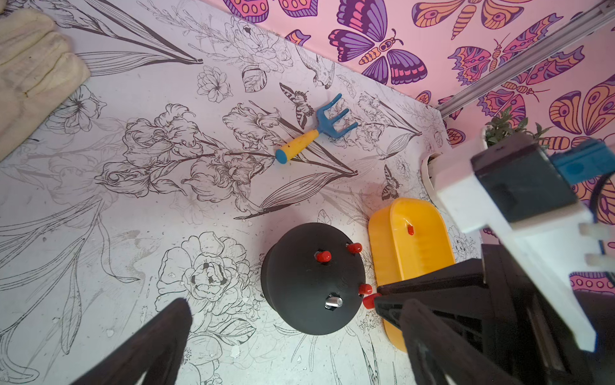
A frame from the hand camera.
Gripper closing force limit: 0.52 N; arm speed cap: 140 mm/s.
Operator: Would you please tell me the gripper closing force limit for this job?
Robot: The gripper closing force limit is 0.52 N.
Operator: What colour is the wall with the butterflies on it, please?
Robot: Pink
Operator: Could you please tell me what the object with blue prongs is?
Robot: A toy hand rake
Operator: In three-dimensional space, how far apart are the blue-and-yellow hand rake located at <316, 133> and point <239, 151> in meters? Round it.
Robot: 0.15
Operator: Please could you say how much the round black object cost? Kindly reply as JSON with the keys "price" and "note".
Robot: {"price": null, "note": "The price can't be told from the photo."}
